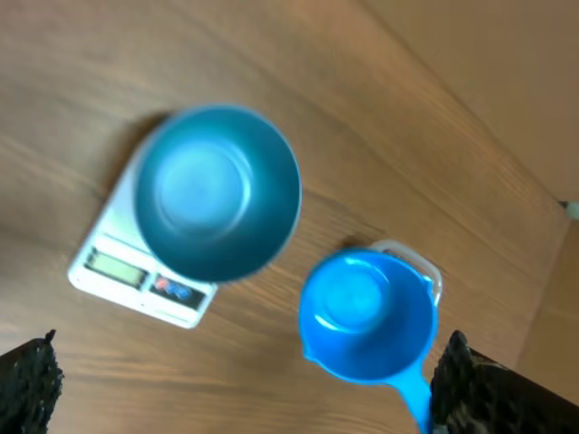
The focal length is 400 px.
| fingers to the scale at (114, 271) forward along the gripper's axis | 27.9 cm. |
| TCP lateral offset to the scale | Left: 14.5 cm. |
